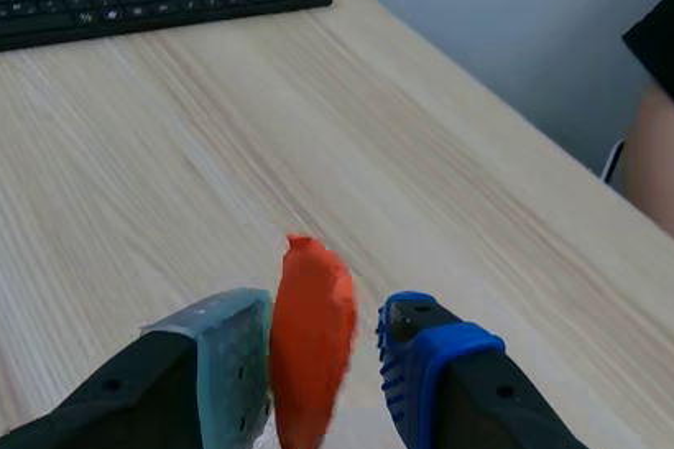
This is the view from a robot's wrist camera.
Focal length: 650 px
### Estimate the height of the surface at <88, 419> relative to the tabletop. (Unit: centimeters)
~20.5 centimeters

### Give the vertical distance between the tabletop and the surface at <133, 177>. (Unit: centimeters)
~0.0 centimeters

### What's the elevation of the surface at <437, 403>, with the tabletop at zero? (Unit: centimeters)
~19.3 centimeters

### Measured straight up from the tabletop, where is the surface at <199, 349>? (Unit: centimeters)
~19.4 centimeters

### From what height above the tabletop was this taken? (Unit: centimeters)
~27.8 centimeters

